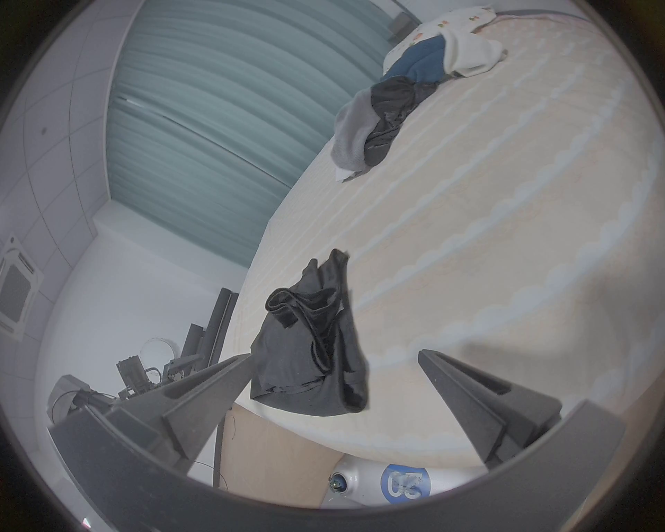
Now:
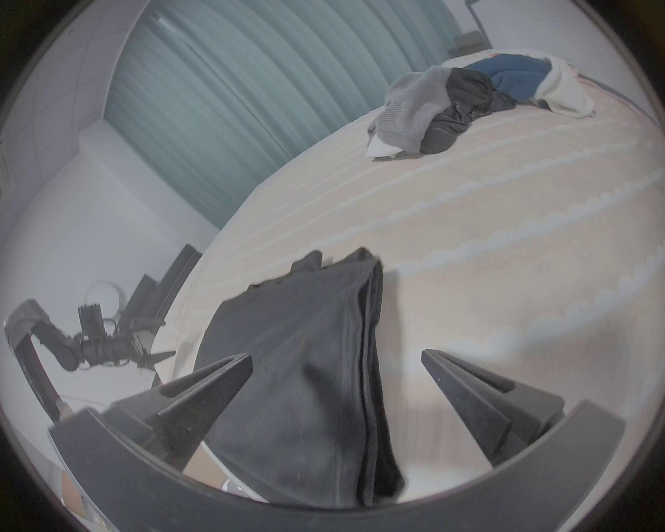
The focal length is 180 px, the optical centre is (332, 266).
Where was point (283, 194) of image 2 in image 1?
[290, 224]
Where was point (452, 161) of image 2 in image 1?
[385, 168]
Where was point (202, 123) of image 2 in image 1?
[204, 181]
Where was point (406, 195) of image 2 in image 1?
[359, 205]
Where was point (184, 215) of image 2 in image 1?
[212, 264]
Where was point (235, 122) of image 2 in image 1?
[232, 172]
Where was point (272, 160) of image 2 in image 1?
[274, 194]
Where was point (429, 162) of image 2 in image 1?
[372, 174]
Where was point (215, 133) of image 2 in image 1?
[218, 186]
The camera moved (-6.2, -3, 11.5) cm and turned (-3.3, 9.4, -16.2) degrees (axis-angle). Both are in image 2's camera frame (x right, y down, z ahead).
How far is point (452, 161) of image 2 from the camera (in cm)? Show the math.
Same point in image 1: (385, 168)
Lens distortion: too large to triangulate
Depth by eye ≈ 19.1 cm
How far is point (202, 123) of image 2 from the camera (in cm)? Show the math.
Same point in image 1: (204, 181)
Lens distortion: too large to triangulate
Depth by eye ≈ 116.3 cm
